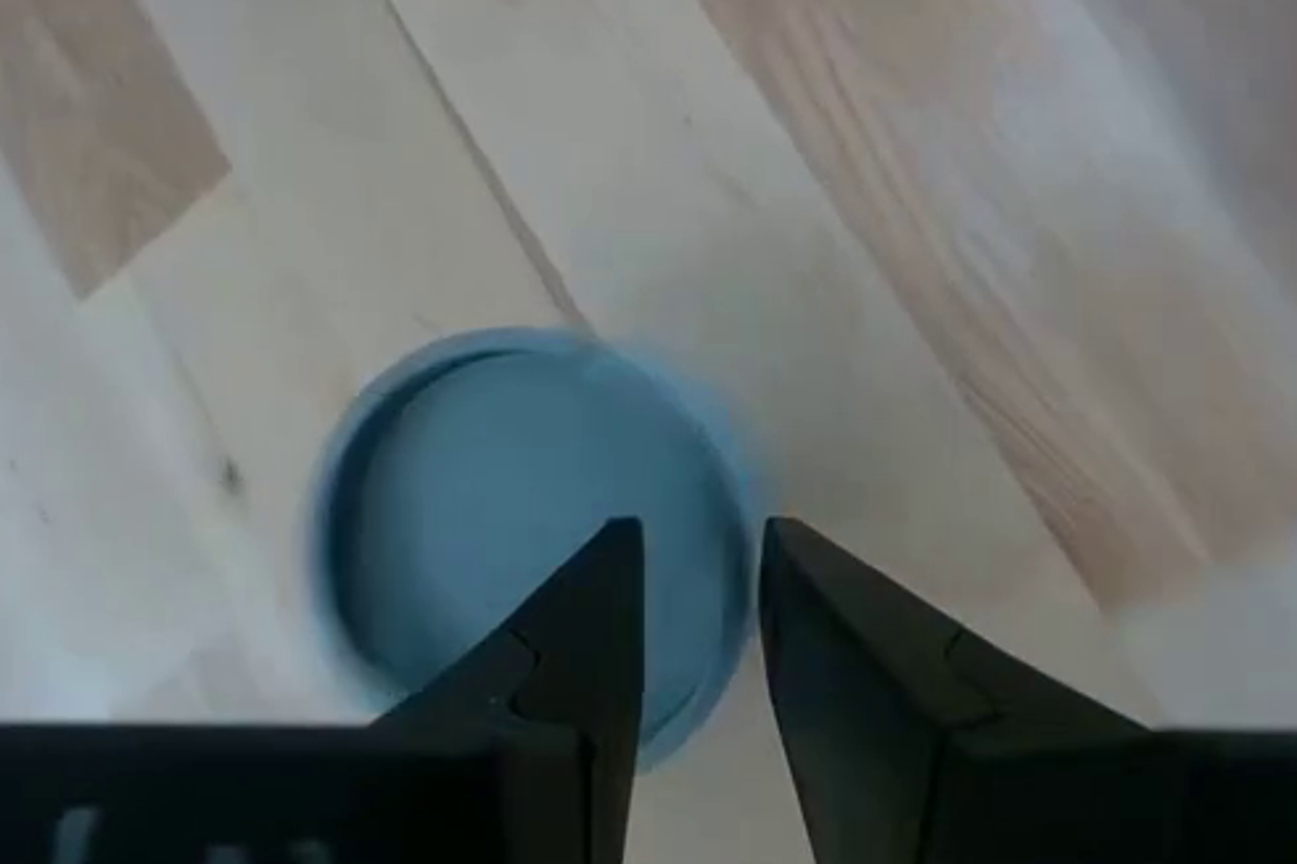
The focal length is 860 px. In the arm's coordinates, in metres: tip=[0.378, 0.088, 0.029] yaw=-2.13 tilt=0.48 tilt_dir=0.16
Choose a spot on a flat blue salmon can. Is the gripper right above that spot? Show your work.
Flat blue salmon can: pixel (521, 527)
Spot straight below the gripper: (736, 542)
Gap right in the image ≈ -0.032 m
Gap up in the image ≈ 0.001 m
Image right, in the arm's axes = (cos(yaw), sin(yaw)) = (cos(-2.13), sin(-2.13)) = (-0.531, -0.848)
Image up, in the arm's axes = (-sin(yaw), cos(yaw)) = (0.848, -0.531)
Move = gap right × image right + gap up × image up = -0.032 × (-0.531, -0.848) + 0.001 × (0.848, -0.531) = (0.018, 0.027) m
Target = tip + move = (0.378, 0.088) + (0.018, 0.027) = (0.396, 0.115) m
Length of the move = √(0.018² + 0.027²) = 0.032 m
Lined up (within 0.02 m)? 0.032 ≥ 0.02, so no
